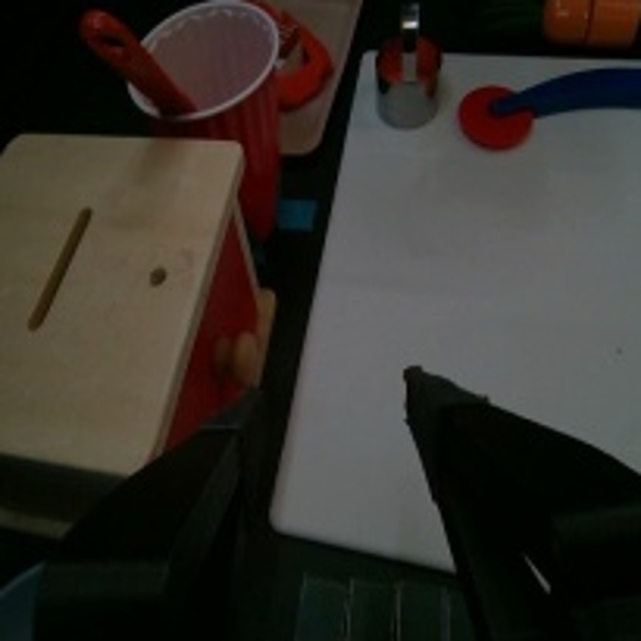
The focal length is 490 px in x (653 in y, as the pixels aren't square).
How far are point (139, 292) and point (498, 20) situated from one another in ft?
1.286

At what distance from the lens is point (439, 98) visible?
16.66 inches

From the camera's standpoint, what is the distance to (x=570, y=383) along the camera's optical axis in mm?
294

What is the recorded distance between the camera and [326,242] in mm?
368

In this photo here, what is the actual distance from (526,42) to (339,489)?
36.4 centimetres

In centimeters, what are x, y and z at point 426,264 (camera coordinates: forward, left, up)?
(34.7, -7.5, 3.0)

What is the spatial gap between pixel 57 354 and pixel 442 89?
0.350 m

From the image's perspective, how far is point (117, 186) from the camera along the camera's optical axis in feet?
0.855

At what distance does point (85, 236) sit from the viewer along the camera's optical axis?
0.246m

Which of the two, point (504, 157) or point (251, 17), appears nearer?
point (251, 17)

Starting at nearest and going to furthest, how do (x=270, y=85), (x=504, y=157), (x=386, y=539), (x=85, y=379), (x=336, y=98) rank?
(x=85, y=379)
(x=386, y=539)
(x=270, y=85)
(x=504, y=157)
(x=336, y=98)

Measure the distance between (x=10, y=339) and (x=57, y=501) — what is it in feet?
0.222

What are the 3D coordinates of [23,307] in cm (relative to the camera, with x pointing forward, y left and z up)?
(22.9, 13.9, 0.4)

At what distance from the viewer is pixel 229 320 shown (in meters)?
0.281

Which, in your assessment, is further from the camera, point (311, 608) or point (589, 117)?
point (589, 117)

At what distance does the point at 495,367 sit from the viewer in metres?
0.304

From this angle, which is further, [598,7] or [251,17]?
[598,7]

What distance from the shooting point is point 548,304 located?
1.048 feet

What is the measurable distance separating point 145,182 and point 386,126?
227 millimetres

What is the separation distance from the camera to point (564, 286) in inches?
12.76

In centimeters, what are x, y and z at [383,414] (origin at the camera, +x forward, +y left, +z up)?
(30.0, -3.8, -4.3)

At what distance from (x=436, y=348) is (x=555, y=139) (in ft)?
0.586

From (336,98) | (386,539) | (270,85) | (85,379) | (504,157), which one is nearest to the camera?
(85,379)
